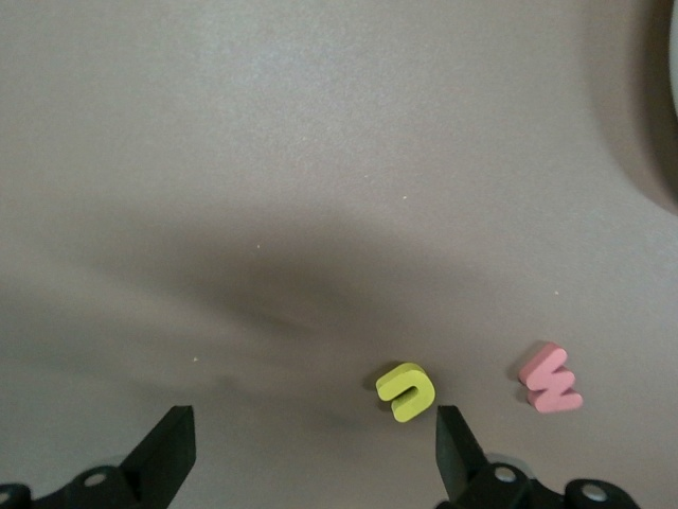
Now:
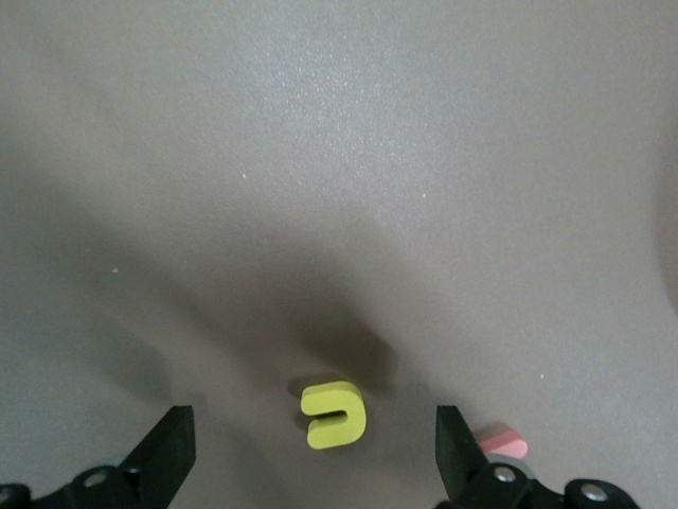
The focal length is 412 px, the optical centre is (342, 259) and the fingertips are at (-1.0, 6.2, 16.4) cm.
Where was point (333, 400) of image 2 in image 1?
[402, 382]
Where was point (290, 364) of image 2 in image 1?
[357, 367]
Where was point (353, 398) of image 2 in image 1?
[417, 374]
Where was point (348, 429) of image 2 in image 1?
[422, 398]
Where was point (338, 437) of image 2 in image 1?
[417, 406]
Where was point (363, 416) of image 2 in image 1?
[430, 384]
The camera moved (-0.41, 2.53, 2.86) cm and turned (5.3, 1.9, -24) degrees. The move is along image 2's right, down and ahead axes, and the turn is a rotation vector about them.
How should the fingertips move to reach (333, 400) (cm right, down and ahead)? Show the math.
Match in image 1: (402, 382)
Lens distortion: small
Without the rotation = (402, 382) rotated by (-5.3, -1.9, 24) degrees = (325, 435)
Shift in y = 435 - 400 = 35 px
Pixels from centre = 435 - 259 = 176 px
Depth = (focal length × move down - pixels from centre × move ahead) / shift = (412 × 2.53 - 176 × 2.86) / 35 = (1042.36 - 503.36) / 35 = 539 / 35 = 15.4 cm
Right of the camera = (x - centre x) × depth / focal length = (333 - 342) × 15.4 / 412 = -0.3 cm
Down from the camera = (y - centre y) × depth / focal length = (400 - 259) × 15.4 / 412 = 5.3 cm
From the fingertips = (right, down, depth) - fingertips = (-0.3, 5.3, 15.4) - (-1.0, 6.2, 16.4) = (0.7, -0.9, -1.0) cm
Between the fingers? maybe
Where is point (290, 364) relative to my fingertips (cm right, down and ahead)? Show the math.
Match in image 1: (357, 367)
Lens distortion: small
Without the rotation = (357, 367) rotated by (-5.3, -1.9, 24) degrees = (289, 402)
Shift in y = 402 - 364 = 38 px
Pixels from centre = 402 - 259 = 143 px
Depth = (focal length × move down - pixels from centre × move ahead) / shift = (412 × 2.53 - 143 × 2.86) / 38 = (1042.36 - 408.98) / 38 = 633.38 / 38 = 16.7 cm
Right of the camera = (x - centre x) × depth / focal length = (290 - 342) × 16.7 / 412 = -2.1 cm
Down from the camera = (y - centre y) × depth / focal length = (364 - 259) × 16.7 / 412 = 4.3 cm
From the fingertips = (right, down, depth) - fingertips = (-2.1, 4.3, 16.7) - (-1.0, 6.2, 16.4) = (-1.1, -1.9, 0.3) cm
Between the fingers? no
